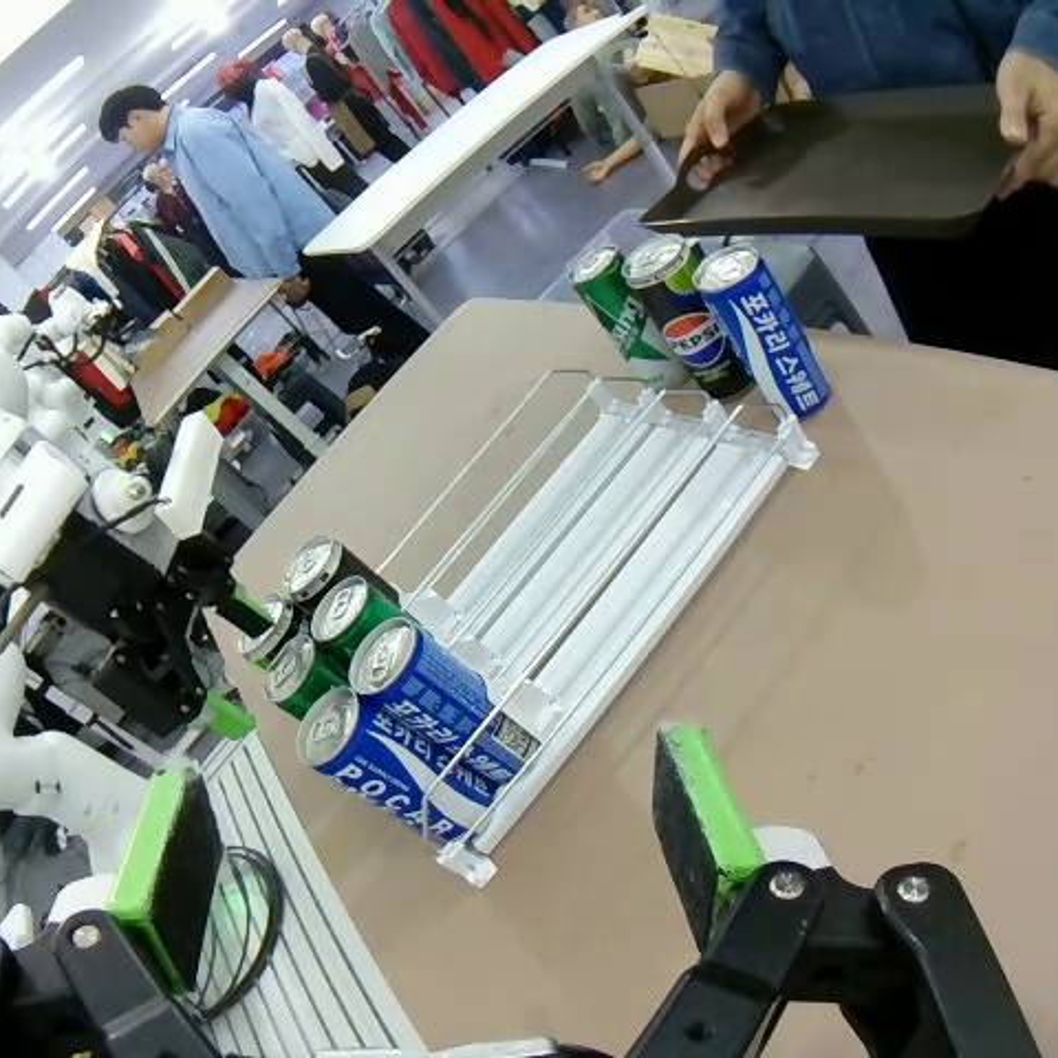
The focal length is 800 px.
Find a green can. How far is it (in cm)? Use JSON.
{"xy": [600, 281], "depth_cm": 62.5}
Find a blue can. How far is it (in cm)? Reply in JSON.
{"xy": [737, 285], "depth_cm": 49.8}
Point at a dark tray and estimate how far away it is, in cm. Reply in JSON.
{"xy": [878, 164], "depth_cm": 52.9}
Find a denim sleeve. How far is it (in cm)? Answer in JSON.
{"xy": [746, 49], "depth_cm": 67.4}
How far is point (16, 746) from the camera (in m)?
0.79
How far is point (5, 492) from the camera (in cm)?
37.4
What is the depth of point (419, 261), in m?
4.26
